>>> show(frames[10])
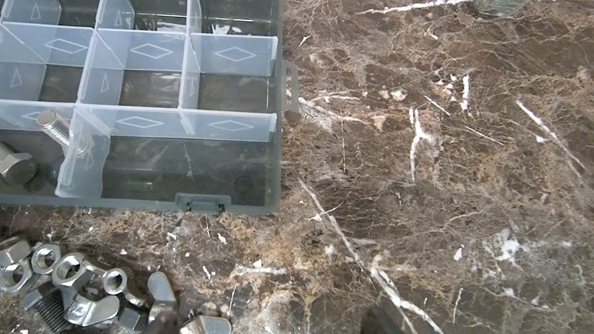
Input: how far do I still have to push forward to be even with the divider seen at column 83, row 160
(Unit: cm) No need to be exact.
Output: 14 cm
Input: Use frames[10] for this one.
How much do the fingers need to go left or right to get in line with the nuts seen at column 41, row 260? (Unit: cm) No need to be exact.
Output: left: 18 cm
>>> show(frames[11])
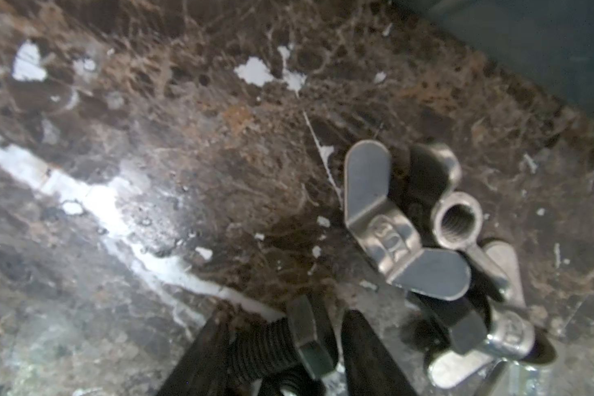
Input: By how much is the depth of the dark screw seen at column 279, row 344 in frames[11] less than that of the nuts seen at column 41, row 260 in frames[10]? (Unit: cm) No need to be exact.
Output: 14 cm
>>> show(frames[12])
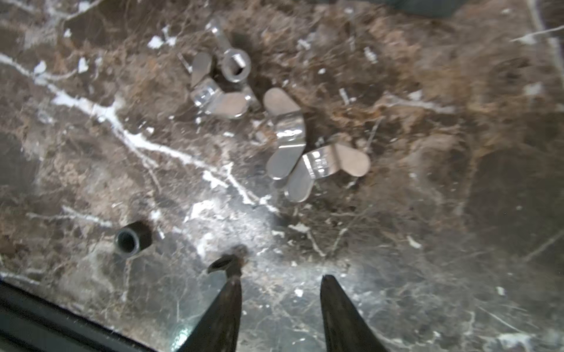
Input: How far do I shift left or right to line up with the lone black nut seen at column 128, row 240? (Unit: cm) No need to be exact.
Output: left: 11 cm
